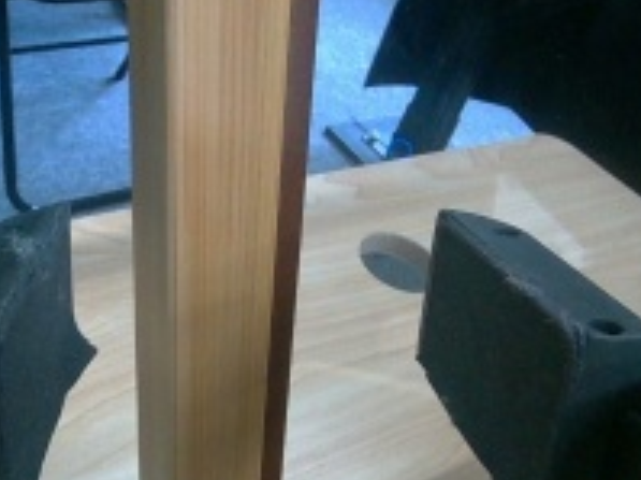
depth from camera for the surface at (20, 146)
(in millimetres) Around 1260 mm.
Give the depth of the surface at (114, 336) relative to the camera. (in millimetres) It's about 322 mm away.
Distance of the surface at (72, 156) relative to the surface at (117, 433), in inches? Just about 43.4 in.
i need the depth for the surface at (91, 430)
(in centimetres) 28.3 cm or so.
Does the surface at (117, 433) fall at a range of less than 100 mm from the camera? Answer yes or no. No.
